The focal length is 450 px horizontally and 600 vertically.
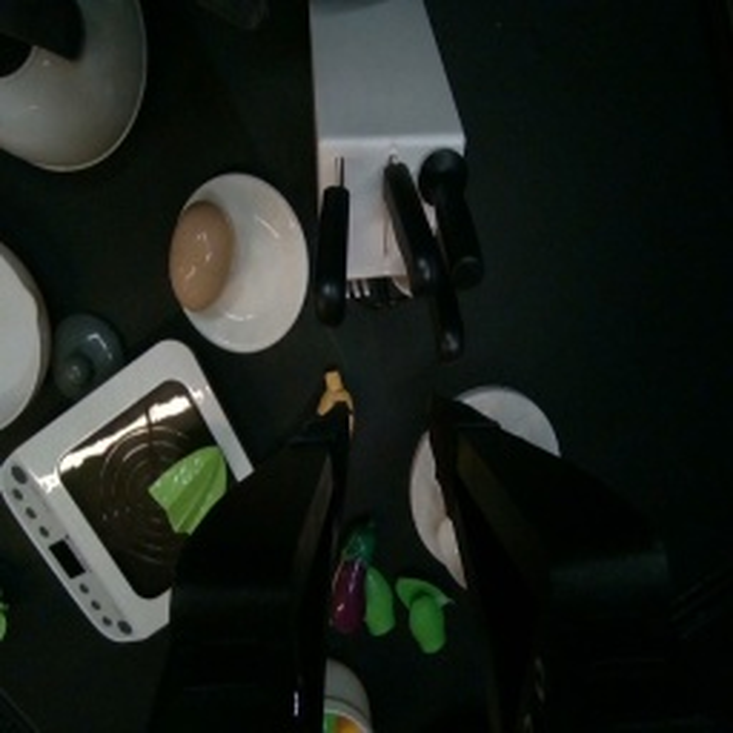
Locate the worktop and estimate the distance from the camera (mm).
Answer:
[617,259], 378 mm

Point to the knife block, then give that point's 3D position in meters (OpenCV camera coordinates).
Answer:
(387, 87), at (0.010, -0.107, 0.232)

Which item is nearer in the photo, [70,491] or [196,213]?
[196,213]

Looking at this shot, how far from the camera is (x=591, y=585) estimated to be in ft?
0.232

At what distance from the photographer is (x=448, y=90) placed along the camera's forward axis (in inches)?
9.14

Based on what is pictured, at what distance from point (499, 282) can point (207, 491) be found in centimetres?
26.0

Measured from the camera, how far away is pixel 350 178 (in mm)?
218

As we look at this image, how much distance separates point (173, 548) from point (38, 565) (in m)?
0.133

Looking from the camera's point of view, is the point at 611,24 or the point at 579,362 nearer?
the point at 611,24

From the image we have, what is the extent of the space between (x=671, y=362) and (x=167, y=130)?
447 mm

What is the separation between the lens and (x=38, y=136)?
271mm

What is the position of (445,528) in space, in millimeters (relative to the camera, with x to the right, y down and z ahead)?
(65, 104, 381)

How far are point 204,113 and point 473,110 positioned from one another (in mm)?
198

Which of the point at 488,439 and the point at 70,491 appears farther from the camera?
the point at 70,491

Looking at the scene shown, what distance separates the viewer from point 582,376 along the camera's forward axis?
1.312 feet

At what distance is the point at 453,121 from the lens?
21.6cm

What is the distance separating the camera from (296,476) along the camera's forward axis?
97 mm

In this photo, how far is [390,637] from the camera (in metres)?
0.444

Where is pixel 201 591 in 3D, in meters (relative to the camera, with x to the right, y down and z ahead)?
(-0.026, 0.027, 0.070)
